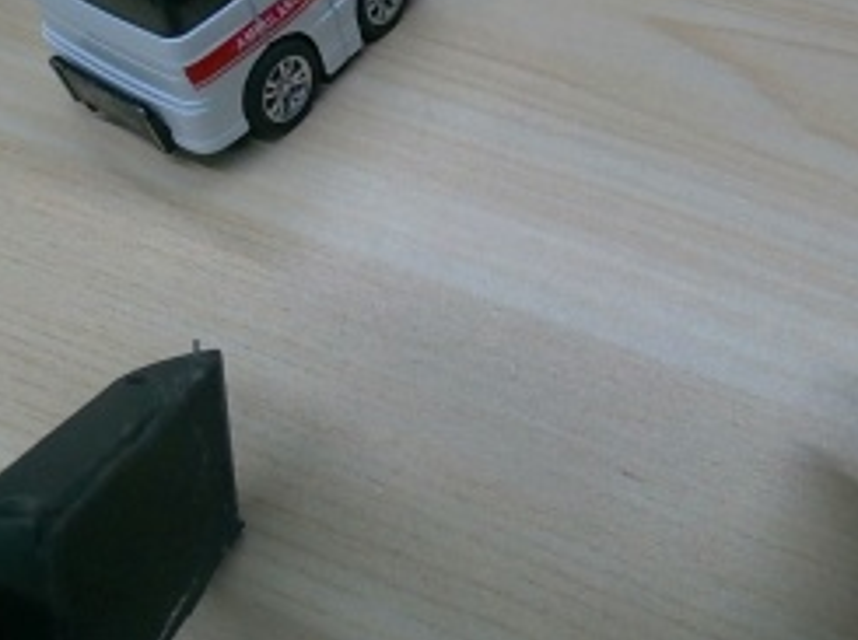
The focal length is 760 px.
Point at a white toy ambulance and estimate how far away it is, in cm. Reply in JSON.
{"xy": [211, 12], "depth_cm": 11.0}
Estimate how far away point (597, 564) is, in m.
0.096
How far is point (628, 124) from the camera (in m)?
0.133
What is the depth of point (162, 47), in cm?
10.8
